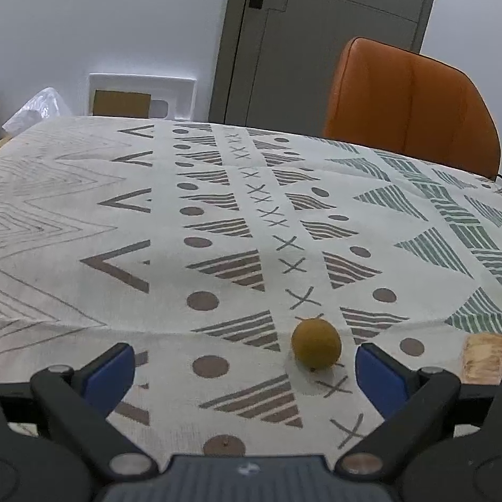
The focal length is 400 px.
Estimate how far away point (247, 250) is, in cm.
26.8
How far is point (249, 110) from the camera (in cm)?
164.7
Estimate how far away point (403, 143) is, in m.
0.799
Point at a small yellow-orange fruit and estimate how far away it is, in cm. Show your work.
Pixel: (317, 346)
Endpoints: (316, 318), (316, 369)
Size in pixels = 369 - 318 = 51 px
Physical size: about 2.7 cm
Distance from the camera = focal length * physical size / size in pixels = 400 * 2.7 / 51 = 21.2 cm
